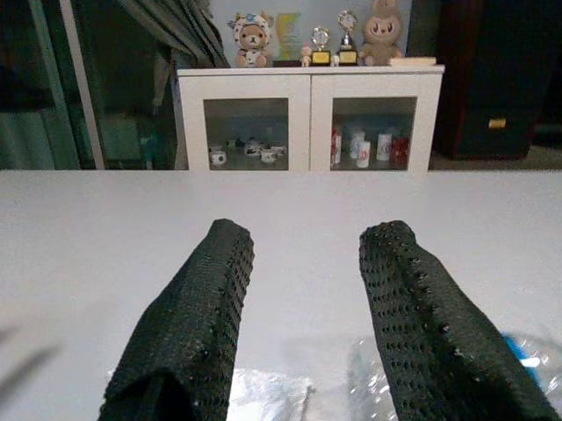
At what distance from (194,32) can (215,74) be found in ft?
1.07

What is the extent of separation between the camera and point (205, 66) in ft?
3.96

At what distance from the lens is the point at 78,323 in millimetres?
281

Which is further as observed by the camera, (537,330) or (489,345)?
(537,330)

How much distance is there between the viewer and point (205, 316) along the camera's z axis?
62mm

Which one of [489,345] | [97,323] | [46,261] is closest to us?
[489,345]

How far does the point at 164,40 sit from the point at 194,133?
408mm

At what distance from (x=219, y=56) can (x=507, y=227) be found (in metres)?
1.05

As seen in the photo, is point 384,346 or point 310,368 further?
point 310,368

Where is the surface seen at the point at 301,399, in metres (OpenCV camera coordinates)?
(0.012, 0.113, 0.210)

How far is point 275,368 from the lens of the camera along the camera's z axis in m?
0.23

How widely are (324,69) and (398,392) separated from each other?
3.133 feet

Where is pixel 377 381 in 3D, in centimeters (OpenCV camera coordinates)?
(6.0, 10.9, 22.3)

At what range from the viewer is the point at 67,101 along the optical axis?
4.350 ft

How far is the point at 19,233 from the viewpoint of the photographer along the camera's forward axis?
1.428 ft

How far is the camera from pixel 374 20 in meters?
1.12

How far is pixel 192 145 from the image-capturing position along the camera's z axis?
1.00 meters

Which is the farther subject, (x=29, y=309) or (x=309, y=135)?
(x=309, y=135)

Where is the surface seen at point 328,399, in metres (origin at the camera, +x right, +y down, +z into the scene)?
(0.028, 0.114, 0.211)

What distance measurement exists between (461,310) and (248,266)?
2.10 inches

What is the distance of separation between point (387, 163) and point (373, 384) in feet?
3.04

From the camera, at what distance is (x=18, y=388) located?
0.736 ft

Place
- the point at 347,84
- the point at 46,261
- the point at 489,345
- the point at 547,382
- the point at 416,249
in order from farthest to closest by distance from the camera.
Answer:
the point at 347,84, the point at 46,261, the point at 547,382, the point at 416,249, the point at 489,345
